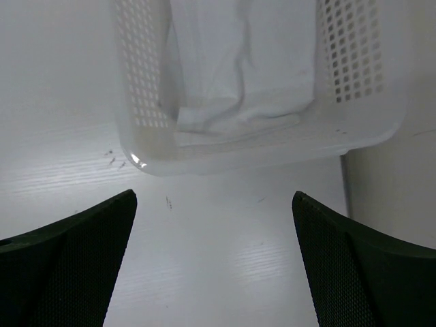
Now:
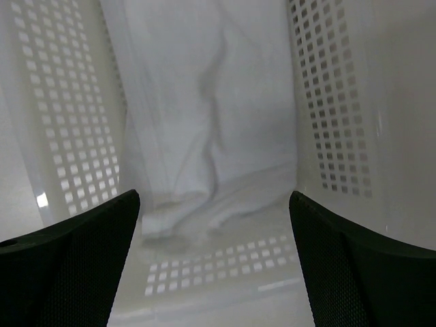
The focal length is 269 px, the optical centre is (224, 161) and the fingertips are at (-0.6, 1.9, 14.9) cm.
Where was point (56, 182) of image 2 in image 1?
[124, 73]
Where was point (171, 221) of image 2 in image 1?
[204, 116]
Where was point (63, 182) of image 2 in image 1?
[128, 74]
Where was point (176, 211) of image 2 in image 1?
[209, 108]
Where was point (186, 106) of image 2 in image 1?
[222, 25]
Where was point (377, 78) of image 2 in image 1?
out of view
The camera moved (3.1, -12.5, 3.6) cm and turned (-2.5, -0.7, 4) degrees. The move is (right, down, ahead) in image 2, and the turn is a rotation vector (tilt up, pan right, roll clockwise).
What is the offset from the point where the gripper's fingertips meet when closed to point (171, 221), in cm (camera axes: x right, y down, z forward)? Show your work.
Match in image 1: (204, 116)
Lens distortion: small
With the camera's turn undone = (204, 116) rotated by (2.5, 0.7, -4) degrees = (204, 105)
Shift in y = 105 − 221 = -116 px
Pixels from centre = 105 − 161 = -56 px
Depth = (focal length × move down − pixels from centre × move ahead) ÷ shift = (269 × (-12.5) − (-56) × 3.6) ÷ (-116) = (-3362.5 − (-201.6)) ÷ (-116) = -3160.9 ÷ (-116) = 27.2 cm
Right of the camera = (x − centre x) × depth ÷ focal length = (171 − 224) × 27.2 ÷ 269 = -5.4 cm
Down from the camera = (y − centre y) × depth ÷ focal length = (221 − 161) × 27.2 ÷ 269 = 6.1 cm
Offset = (right, down, depth) − fingertips = (-5.4, 6.1, 27.2) − (-0.6, 1.9, 14.9) = (-4.8, 4.2, 12.3) cm
Would closing now pinch that exact spot? no
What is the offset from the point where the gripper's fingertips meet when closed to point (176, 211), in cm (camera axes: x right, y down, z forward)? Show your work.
Match in image 1: (209, 108)
Lens distortion: small
With the camera's turn undone = (209, 108) rotated by (2.5, 0.7, -4) degrees = (208, 97)
Shift in y = 97 − 211 = -114 px
Pixels from centre = 97 − 161 = -64 px
Depth = (focal length × move down − pixels from centre × move ahead) ÷ shift = (269 × (-12.5) − (-64) × 3.6) ÷ (-114) = (-3362.5 − (-230.4)) ÷ (-114) = -3132.1 ÷ (-114) = 27.5 cm
Right of the camera = (x − centre x) × depth ÷ focal length = (176 − 224) × 27.5 ÷ 269 = -4.9 cm
Down from the camera = (y − centre y) × depth ÷ focal length = (211 − 161) × 27.5 ÷ 269 = 5.1 cm
Offset = (right, down, depth) − fingertips = (-4.9, 5.1, 27.5) − (-0.6, 1.9, 14.9) = (-4.3, 3.2, 12.6) cm
Would closing now pinch that exact spot? no
